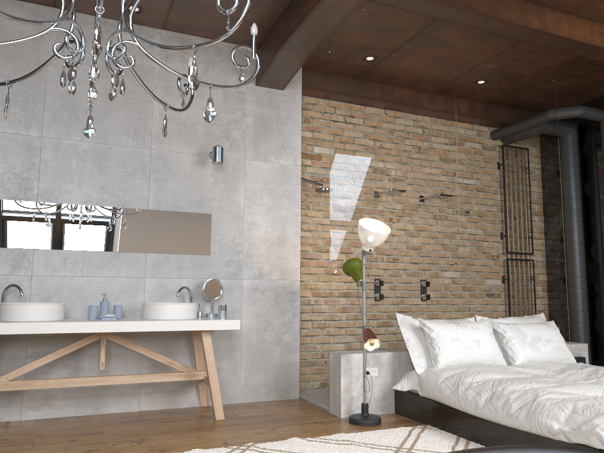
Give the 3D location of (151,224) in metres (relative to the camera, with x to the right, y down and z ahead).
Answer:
(-1.31, -0.02, 4.54)

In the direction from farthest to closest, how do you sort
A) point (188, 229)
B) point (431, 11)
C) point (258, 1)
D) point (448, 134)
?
1. point (448, 134)
2. point (188, 229)
3. point (258, 1)
4. point (431, 11)

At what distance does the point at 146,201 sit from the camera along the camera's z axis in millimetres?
4552

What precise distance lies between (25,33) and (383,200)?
11.0 ft

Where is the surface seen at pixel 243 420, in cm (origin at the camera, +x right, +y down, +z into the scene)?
(-45, 150, 404)

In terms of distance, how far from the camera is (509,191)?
17.7ft

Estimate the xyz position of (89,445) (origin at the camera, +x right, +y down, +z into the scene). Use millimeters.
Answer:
(-1359, 1405, 3353)

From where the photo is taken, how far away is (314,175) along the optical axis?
571 cm

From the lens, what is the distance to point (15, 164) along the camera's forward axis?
13.7ft

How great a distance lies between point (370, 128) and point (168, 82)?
6.19ft

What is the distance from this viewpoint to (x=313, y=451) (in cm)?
321

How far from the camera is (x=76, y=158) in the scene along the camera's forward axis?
436 centimetres

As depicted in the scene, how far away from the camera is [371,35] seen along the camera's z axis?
15.9ft

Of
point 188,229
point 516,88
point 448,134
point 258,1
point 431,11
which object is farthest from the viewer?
point 516,88

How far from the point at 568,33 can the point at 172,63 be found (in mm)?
3461

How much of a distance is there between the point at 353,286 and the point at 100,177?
92.5 inches

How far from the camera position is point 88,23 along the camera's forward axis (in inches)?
178

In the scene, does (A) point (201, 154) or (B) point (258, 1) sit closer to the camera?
(B) point (258, 1)

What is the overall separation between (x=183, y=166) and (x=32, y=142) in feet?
3.99

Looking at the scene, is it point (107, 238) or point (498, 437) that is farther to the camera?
point (107, 238)

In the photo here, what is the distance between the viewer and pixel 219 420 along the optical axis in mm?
4047

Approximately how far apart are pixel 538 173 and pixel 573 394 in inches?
120
